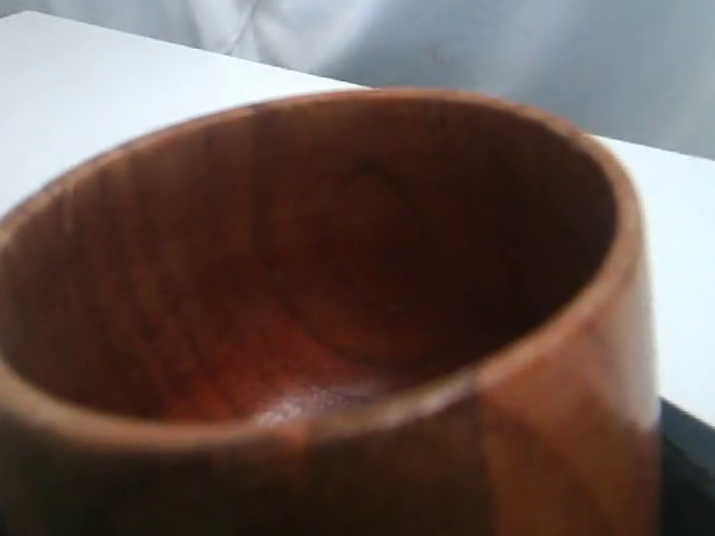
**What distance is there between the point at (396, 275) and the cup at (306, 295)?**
1.6 centimeters

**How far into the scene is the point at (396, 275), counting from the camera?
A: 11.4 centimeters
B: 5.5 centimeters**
A: 11.4 centimeters

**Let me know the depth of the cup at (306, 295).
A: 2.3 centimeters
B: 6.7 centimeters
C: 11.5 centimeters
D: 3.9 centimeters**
C: 11.5 centimeters

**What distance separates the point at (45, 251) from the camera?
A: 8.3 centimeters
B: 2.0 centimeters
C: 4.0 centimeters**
A: 8.3 centimeters

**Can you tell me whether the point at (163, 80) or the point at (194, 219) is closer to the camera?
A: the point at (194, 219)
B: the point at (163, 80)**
A: the point at (194, 219)

